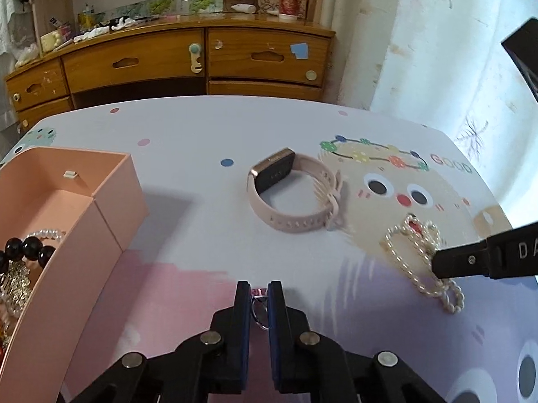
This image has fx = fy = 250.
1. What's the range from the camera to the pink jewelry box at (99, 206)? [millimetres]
110 millimetres
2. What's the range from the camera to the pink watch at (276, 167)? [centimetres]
16.9 centimetres
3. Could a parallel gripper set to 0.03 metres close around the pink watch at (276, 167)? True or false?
false
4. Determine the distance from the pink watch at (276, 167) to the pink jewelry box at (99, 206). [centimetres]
11.5 centimetres
